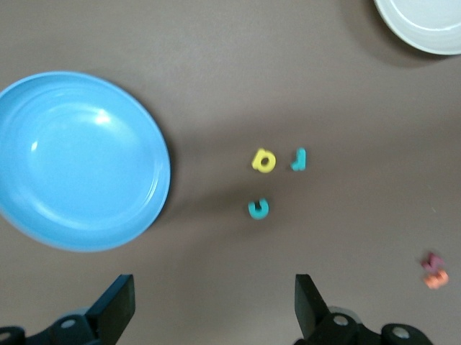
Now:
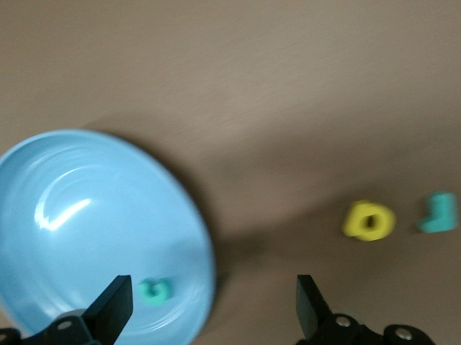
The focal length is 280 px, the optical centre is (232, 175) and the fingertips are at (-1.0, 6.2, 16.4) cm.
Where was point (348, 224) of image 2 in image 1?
[254, 162]
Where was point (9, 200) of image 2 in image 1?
[4, 122]
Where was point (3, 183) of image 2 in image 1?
[1, 107]
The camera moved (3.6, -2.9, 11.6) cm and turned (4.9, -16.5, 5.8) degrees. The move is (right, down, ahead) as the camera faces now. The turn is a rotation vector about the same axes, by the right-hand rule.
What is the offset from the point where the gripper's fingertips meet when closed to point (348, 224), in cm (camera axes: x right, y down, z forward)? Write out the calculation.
Match in image 1: (254, 162)
Lens distortion: small
With the camera's turn undone = (254, 162) rotated by (-4.9, 16.5, -5.8) degrees = (339, 179)
Disparity in y = 179 - 224 = -45 px
Pixels from centre = 179 - 175 = 4 px
Depth = (focal length * move down - pixels from centre * move ahead) / disparity = (280 * (-2.9) - 4 * 11.6) / (-45) = (-812 - 46.4) / (-45) = -858.4 / (-45) = 19.1 cm
Right of the camera = (x - centre x) * depth / focal length = (348 - 232) * 19.1 / 280 = 7.9 cm
Down from the camera = (y - centre y) * depth / focal length = (224 - 175) * 19.1 / 280 = 3.3 cm
From the fingertips = (right, down, depth) - fingertips = (7.9, 3.3, 19.1) - (-1.0, 6.2, 16.4) = (8.9, -2.9, 2.7) cm
Would closing now pinch that exact spot? no
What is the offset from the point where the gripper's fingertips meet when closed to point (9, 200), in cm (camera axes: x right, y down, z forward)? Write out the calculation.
Match in image 1: (4, 122)
Lens distortion: small
With the camera's turn undone = (4, 122) rotated by (-4.9, 16.5, -5.8) degrees = (114, 169)
Disparity in x = 114 - 9 = 105 px
Pixels from centre = 114 - 232 = -118 px
Depth = (focal length * move right - pixels from centre * move ahead) / disparity = (280 * 3.6 - (-118) * 11.6) / 105 = (1008 - (-1368.8)) / 105 = 2376.8 / 105 = 22.6 cm
Right of the camera ≈ -18.3 cm
Down from the camera ≈ 2.1 cm
From the fingertips = (right, down, depth) - fingertips = (-18.3, 2.1, 22.6) - (-1.0, 6.2, 16.4) = (-17.3, -4.1, 6.2) cm
Would closing now pinch that exact spot? no
